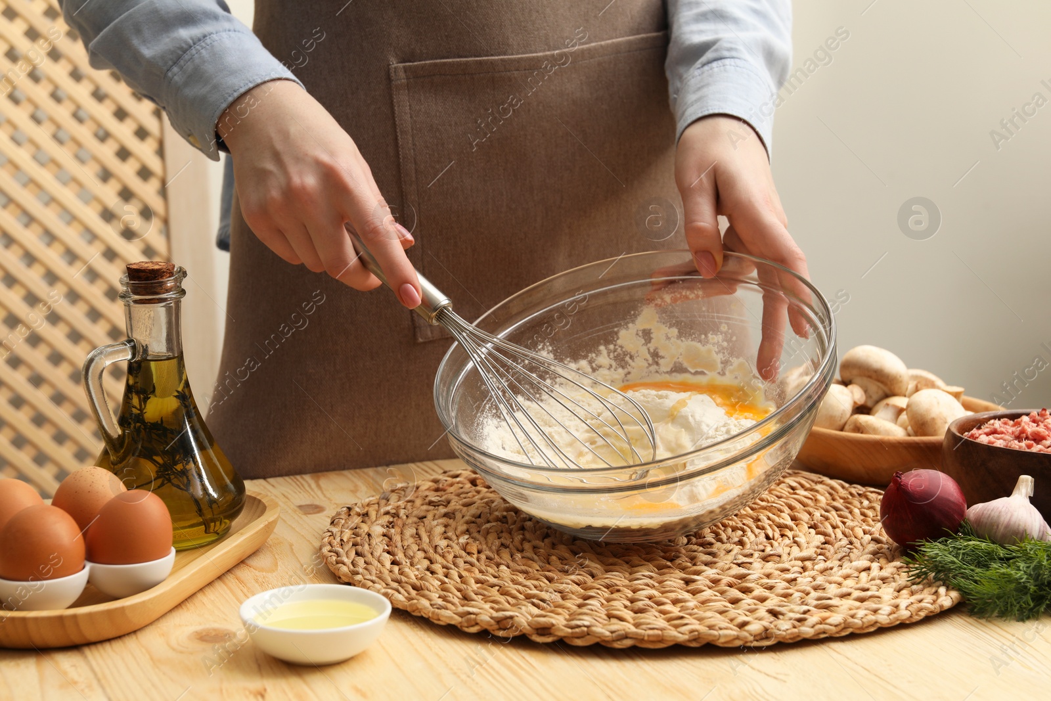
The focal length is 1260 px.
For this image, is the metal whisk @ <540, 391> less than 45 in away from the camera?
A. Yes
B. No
A
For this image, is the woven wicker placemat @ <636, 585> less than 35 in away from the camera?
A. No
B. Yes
B
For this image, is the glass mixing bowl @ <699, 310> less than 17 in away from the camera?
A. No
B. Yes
A
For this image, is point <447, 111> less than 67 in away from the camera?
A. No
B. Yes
B
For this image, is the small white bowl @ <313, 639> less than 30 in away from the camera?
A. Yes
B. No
A
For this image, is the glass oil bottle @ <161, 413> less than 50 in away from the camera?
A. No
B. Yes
B
